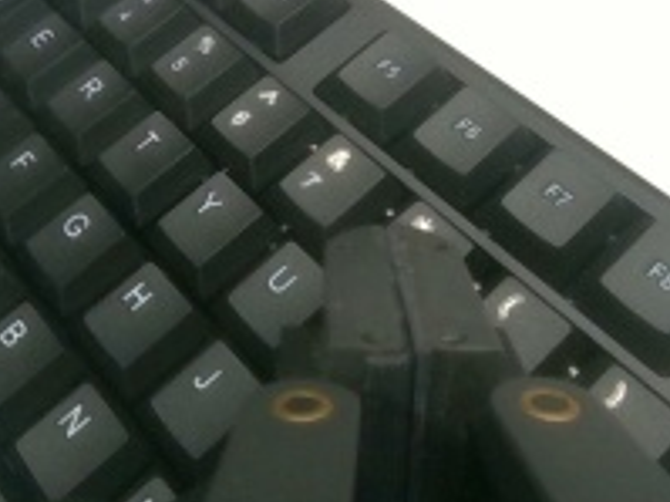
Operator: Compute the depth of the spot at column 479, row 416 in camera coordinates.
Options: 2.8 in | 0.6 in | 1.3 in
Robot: 2.8 in
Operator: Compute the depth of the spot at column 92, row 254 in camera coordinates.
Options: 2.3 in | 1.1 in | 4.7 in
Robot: 4.7 in
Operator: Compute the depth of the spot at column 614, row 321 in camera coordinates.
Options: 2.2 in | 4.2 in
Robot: 4.2 in
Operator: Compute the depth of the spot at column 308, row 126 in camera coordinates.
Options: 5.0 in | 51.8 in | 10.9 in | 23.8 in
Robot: 5.0 in
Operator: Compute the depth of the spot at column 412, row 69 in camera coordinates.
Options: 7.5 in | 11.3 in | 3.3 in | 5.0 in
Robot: 5.0 in
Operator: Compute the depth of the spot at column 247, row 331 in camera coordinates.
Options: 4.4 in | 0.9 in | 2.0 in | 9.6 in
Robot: 4.4 in
